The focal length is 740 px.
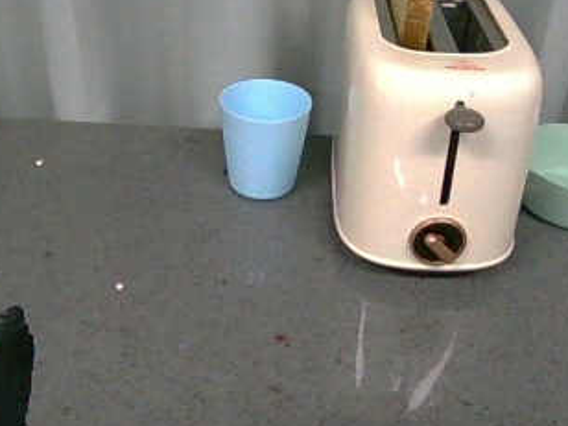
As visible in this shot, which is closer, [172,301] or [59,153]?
[172,301]

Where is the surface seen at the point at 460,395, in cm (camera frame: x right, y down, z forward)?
(10.9, 11.3, 46.3)

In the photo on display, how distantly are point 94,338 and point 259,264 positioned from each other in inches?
5.35

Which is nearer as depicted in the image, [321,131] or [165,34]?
[165,34]

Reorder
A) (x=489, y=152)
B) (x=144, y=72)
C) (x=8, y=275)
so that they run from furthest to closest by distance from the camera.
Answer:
(x=144, y=72)
(x=8, y=275)
(x=489, y=152)

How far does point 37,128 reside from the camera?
0.724 meters

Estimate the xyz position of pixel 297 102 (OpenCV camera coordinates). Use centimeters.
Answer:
(1.2, -9.6, 63.8)

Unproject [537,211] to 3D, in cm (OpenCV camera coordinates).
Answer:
(21.4, -0.2, 62.8)

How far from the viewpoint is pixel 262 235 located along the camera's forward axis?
0.592m

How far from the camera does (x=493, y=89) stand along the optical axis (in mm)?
472

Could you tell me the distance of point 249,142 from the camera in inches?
23.51

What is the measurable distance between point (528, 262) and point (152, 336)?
29.5cm

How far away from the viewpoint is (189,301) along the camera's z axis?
52.3cm

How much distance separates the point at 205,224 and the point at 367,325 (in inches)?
6.52

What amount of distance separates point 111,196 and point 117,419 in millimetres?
242

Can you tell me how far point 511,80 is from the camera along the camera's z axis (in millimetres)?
476

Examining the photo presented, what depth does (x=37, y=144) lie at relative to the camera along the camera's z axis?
2.284 feet

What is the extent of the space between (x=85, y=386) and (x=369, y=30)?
310 mm

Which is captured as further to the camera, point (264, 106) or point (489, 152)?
point (264, 106)

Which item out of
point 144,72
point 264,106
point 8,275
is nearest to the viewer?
point 8,275

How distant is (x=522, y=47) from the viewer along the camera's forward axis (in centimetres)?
51.3

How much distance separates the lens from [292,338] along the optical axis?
496 millimetres
